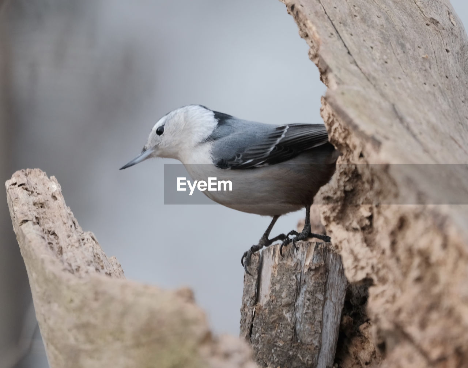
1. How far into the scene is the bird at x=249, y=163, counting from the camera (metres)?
0.278 metres
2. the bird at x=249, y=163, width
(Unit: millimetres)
54 millimetres
